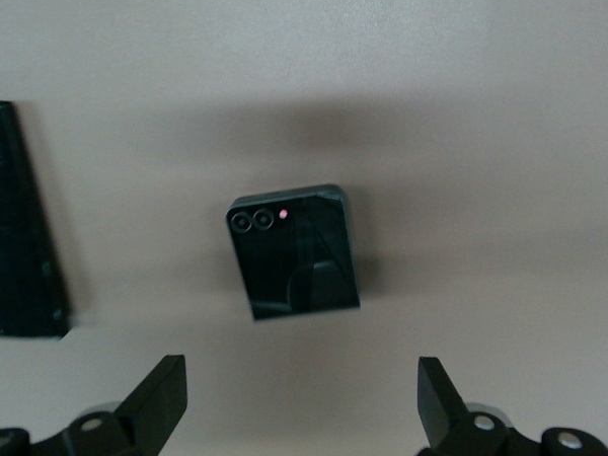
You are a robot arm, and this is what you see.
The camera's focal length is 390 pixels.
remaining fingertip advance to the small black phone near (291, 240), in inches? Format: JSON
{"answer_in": 2.5}
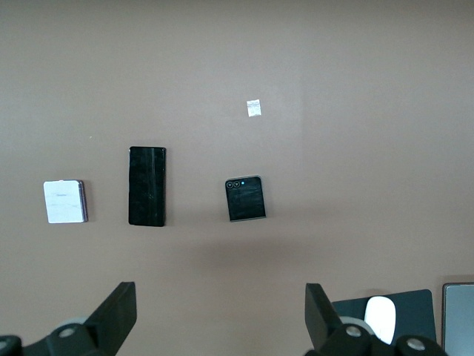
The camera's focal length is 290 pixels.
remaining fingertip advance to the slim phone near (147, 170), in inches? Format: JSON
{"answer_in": 15.6}
